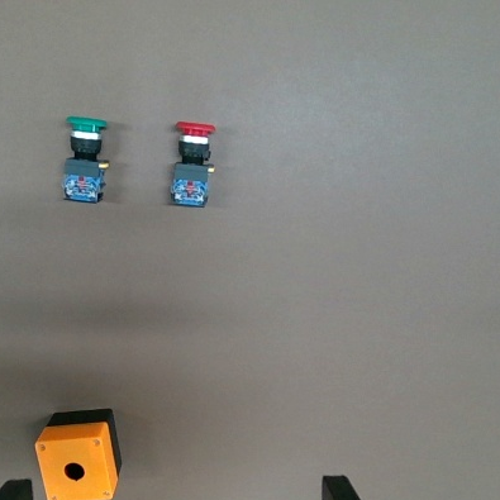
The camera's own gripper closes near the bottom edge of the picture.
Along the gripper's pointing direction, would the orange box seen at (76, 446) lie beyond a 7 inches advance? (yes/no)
Yes.
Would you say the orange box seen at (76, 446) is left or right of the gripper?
Relative to the gripper, the orange box seen at (76, 446) is on the left.
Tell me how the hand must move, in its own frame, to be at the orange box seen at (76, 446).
In the end effector's own frame, reaching the orange box seen at (76, 446) takes a move of 5.0 inches left, 5.0 inches down and 13.3 inches forward.
